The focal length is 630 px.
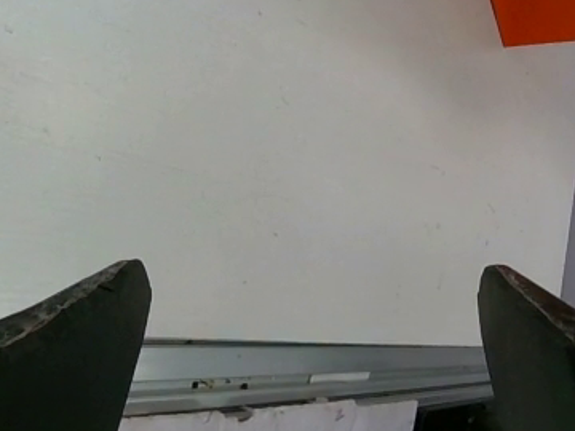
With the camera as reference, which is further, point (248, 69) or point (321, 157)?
point (321, 157)

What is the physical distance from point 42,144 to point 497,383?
0.241 metres

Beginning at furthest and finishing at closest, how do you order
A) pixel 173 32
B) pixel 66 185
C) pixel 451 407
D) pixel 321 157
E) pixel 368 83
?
pixel 451 407 → pixel 368 83 → pixel 321 157 → pixel 173 32 → pixel 66 185

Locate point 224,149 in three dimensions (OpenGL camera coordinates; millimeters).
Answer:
(-37, 39, -375)

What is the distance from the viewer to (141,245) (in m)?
0.341

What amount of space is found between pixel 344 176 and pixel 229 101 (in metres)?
0.118

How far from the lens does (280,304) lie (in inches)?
16.58

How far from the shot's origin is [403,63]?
0.499 metres

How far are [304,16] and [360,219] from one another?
15.5 cm

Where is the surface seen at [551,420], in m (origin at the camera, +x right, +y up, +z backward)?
(0.042, -0.032, -0.097)

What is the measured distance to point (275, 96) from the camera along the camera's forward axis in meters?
0.401

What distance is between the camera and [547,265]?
0.748 meters

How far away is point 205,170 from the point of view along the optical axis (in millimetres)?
367

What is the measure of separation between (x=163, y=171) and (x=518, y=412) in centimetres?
26.4

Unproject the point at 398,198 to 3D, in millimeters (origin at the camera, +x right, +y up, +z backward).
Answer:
(91, 14, -509)

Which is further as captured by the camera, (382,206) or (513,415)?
(382,206)

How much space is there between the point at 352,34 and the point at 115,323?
36.3 centimetres

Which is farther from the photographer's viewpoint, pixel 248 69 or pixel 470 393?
pixel 470 393

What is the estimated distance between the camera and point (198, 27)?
0.354 meters

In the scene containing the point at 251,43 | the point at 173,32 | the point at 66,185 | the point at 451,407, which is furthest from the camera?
the point at 451,407

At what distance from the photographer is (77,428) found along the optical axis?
114 mm

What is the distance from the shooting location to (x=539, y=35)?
1.943 feet

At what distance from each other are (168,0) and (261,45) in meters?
0.069
